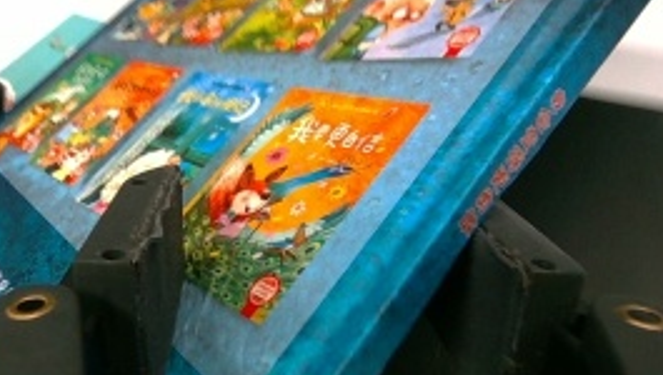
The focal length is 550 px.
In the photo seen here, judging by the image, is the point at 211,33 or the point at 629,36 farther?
the point at 629,36

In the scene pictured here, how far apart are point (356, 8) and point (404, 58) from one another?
4.3 cm

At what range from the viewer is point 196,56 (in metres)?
0.18

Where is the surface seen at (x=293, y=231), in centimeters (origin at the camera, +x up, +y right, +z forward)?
(-0.7, -0.7, 9.1)

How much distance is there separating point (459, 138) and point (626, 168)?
0.09m

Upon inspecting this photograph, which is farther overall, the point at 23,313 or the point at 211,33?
the point at 211,33

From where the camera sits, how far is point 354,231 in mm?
86

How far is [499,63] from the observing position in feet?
0.33

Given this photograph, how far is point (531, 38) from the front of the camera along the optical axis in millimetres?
100

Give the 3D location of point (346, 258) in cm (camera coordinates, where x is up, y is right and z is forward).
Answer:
(-1.1, 0.2, 8.3)

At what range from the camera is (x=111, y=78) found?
19.6 cm

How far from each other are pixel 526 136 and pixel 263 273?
47 mm

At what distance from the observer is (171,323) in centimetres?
8.3

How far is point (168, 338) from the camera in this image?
0.267 feet

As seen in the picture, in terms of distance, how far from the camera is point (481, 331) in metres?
0.08

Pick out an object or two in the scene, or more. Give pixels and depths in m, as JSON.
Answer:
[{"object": "cover", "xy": [293, 148], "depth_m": 0.108}]

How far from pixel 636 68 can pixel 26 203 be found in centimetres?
23.1

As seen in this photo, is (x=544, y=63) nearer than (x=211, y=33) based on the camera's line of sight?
Yes
